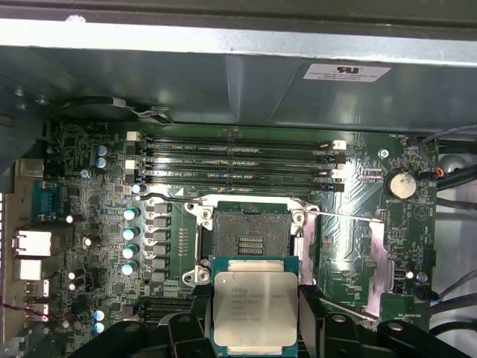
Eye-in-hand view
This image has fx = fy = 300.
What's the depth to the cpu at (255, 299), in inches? 5.7 inches.
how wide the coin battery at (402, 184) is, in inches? 0.9 inches.
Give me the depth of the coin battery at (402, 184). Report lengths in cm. 22.3 centimetres.
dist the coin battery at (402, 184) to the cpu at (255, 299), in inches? 6.0 inches.
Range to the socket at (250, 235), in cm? 22.5 centimetres.
